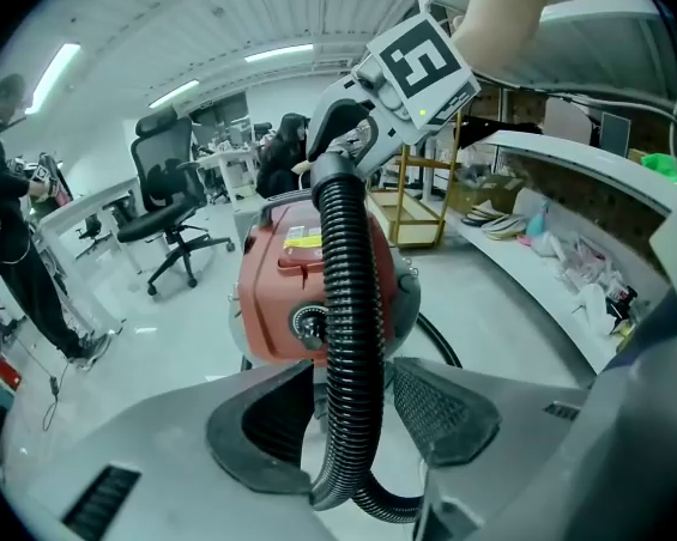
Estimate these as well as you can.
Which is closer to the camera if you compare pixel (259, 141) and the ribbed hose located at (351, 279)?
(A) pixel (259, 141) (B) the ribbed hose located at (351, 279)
(B)
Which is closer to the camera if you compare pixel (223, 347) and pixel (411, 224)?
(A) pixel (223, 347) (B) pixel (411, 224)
(A)
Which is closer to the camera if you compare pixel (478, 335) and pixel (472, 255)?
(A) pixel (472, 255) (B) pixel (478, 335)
(B)
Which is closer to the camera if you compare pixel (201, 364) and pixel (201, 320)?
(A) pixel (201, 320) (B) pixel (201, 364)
(B)
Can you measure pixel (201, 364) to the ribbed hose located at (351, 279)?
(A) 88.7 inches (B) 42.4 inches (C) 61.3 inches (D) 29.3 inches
(D)
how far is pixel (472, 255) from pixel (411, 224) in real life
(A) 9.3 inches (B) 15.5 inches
(B)
